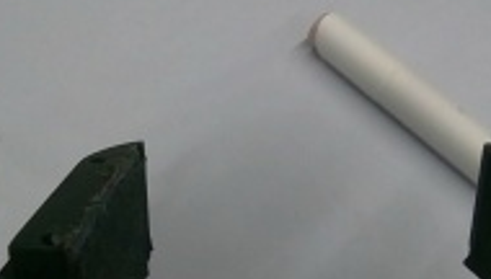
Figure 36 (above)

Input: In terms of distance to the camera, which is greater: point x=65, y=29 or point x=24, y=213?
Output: point x=65, y=29
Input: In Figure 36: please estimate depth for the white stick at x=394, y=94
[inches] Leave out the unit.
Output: 6.2
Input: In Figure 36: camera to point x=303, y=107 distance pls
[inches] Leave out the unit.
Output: 6.4
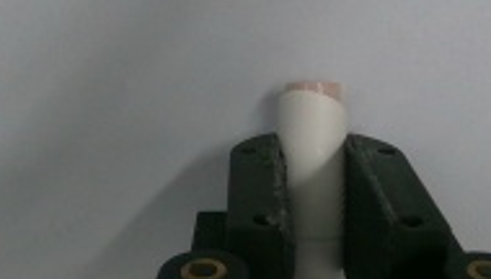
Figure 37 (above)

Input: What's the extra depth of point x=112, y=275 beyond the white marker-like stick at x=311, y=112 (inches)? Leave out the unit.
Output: 0.9
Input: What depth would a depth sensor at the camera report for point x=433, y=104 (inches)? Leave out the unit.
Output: 4.5
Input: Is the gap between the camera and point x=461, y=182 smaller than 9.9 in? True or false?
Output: true
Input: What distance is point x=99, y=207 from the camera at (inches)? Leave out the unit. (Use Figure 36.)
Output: 3.0
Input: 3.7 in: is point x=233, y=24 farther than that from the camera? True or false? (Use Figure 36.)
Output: true
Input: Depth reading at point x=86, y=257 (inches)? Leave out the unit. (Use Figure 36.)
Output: 2.8
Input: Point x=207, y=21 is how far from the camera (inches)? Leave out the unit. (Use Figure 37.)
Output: 4.5
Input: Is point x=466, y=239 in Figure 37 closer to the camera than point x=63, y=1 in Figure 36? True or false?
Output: true
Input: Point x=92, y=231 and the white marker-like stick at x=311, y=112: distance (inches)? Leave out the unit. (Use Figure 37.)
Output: 2.1
